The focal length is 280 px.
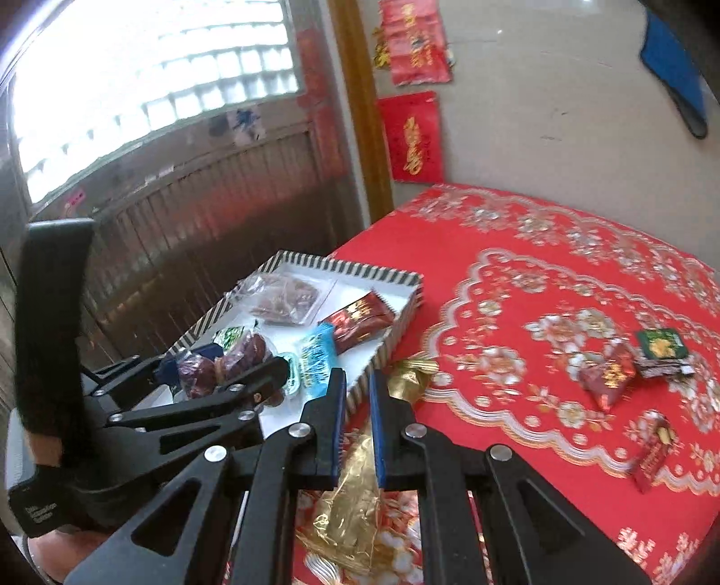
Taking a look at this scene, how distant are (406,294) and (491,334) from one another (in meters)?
0.109

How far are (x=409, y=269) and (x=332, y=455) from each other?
0.329 metres

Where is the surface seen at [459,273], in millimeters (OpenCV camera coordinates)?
(136, -40, 352)

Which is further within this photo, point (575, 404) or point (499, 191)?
point (499, 191)

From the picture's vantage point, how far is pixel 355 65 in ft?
1.723

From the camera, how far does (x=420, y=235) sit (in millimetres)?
451

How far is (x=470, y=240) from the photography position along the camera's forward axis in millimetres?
413

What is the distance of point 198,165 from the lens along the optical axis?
1.303 feet

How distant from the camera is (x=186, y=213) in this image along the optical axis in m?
0.418

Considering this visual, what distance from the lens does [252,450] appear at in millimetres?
72

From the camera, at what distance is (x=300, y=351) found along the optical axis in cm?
26.1

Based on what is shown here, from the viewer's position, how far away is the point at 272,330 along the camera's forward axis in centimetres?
32.3

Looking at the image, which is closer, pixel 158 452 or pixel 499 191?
pixel 158 452

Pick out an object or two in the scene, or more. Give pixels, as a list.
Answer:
- long gold packet (356, 500)

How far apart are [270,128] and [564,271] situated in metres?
0.602

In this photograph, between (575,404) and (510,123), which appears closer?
(575,404)

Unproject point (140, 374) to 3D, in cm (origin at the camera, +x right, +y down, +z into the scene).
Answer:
(-13.2, 4.3, 12.7)

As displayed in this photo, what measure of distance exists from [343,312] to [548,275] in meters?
0.287
